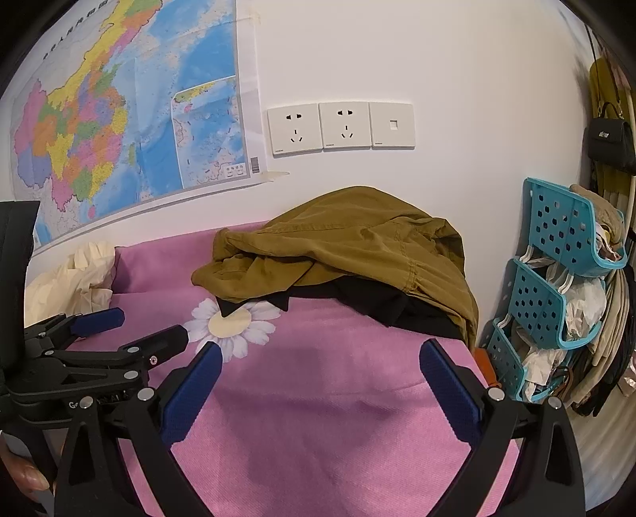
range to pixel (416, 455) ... 13 cm
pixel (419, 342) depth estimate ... 23 cm
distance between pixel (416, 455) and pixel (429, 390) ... 6 cm
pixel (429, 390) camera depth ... 18 cm
